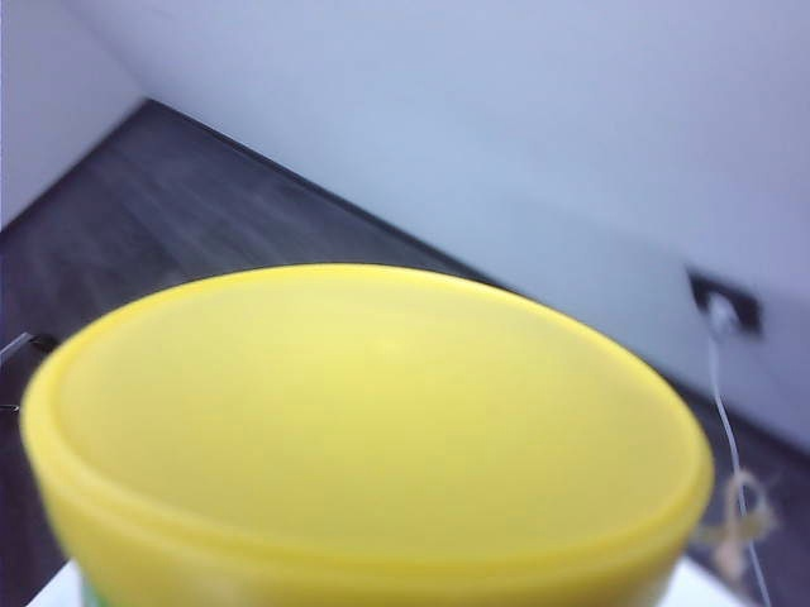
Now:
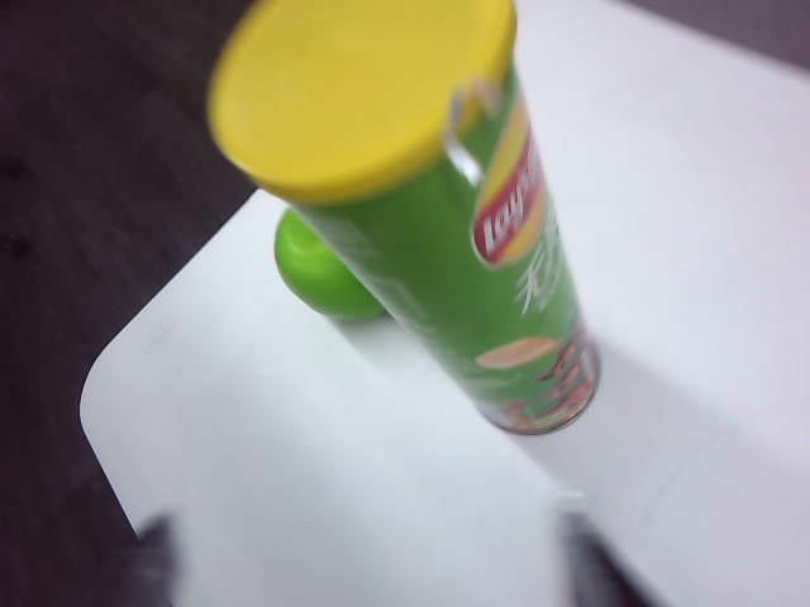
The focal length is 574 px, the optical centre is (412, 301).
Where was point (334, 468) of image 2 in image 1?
out of view
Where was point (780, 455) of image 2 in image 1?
out of view
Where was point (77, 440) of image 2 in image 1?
out of view
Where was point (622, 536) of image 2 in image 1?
out of view
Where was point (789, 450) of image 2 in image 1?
out of view
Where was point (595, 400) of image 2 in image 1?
out of view
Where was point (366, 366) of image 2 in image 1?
out of view
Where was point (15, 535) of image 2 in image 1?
out of view
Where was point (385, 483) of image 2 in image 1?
out of view
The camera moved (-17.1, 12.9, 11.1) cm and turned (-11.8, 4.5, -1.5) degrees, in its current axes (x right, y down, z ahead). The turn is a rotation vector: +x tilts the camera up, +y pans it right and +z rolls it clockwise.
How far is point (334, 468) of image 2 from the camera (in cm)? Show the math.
Same point in image 1: out of view, so can't triangulate
Depth ≈ 31.6 cm
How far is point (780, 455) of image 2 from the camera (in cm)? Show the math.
Same point in image 1: out of view, so can't triangulate
Depth ≈ 24.5 cm
